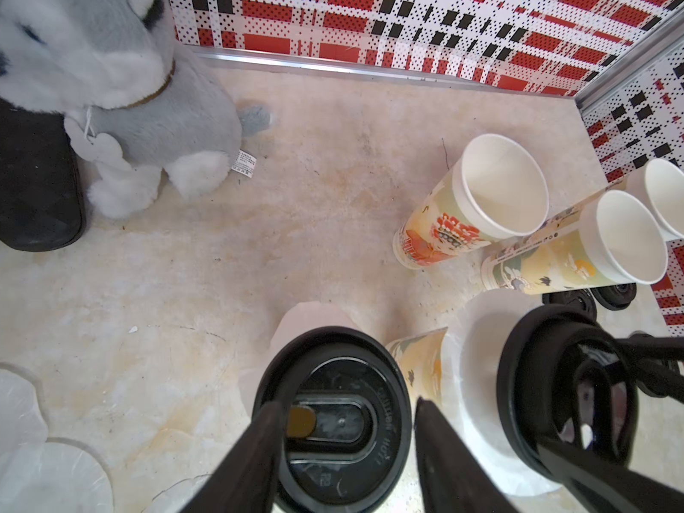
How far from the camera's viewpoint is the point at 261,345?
31.7 cm

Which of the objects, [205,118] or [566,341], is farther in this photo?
[205,118]

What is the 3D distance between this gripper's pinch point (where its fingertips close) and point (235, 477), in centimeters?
4.0

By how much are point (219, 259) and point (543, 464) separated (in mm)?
317

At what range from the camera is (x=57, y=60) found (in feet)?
0.57

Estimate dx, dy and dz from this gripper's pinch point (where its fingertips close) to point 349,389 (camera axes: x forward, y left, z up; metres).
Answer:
(0.054, -0.002, -0.015)

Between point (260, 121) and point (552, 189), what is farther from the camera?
point (552, 189)

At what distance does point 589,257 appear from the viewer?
268 mm

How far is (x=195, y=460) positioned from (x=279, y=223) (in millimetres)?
241

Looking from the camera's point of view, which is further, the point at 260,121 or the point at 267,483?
the point at 260,121

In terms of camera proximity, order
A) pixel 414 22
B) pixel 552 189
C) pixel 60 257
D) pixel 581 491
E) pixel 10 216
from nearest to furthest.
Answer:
pixel 581 491 → pixel 10 216 → pixel 60 257 → pixel 414 22 → pixel 552 189

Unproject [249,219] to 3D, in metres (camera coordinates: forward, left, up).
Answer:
(0.349, 0.112, 0.041)

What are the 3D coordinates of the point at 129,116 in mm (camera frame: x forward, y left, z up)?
(229, 168, 103)

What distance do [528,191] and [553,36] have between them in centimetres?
44.3

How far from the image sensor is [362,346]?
16.4cm

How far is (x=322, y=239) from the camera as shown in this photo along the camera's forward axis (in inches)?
14.46

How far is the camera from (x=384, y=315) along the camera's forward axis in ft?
1.19

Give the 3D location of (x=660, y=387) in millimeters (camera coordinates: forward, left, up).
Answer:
(153, -173, -67)

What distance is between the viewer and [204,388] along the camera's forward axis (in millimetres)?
292

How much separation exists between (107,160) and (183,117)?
0.07 metres

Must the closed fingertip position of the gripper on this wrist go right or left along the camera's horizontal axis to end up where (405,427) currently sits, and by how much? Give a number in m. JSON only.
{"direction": "right", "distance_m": 0.032}

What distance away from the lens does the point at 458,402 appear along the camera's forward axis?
18.1cm

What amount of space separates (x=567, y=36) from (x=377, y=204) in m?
0.48

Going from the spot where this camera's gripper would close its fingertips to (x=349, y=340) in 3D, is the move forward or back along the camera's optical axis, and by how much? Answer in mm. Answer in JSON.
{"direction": "forward", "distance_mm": 71}

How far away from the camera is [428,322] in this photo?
0.38m

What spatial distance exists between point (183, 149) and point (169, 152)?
0.01 meters

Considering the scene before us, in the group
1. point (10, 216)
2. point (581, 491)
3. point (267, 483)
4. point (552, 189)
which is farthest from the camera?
point (552, 189)
